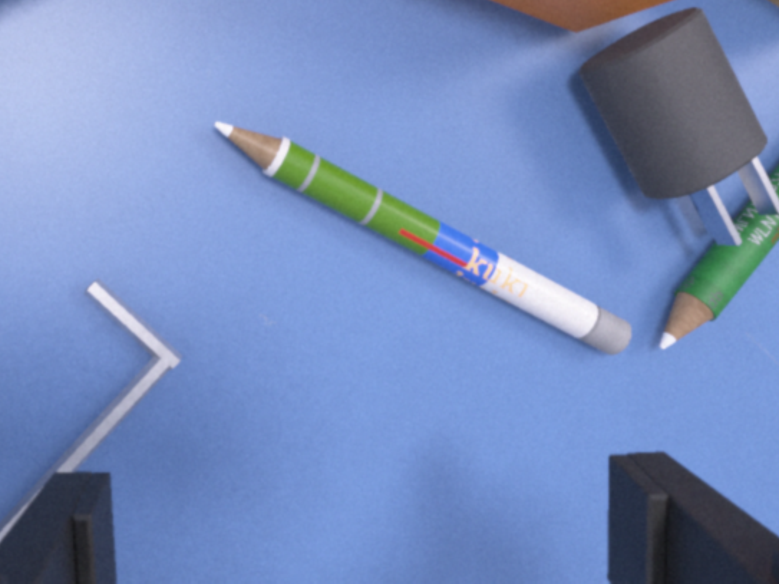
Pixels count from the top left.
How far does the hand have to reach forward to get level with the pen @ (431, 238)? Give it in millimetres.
82 mm
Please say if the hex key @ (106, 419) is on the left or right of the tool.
Left
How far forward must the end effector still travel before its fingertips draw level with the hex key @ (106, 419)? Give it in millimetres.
67 mm
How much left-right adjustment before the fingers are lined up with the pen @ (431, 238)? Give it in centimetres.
Right 2.2 cm
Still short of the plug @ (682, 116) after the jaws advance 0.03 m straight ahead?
Yes
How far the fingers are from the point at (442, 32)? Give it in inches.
4.9 in
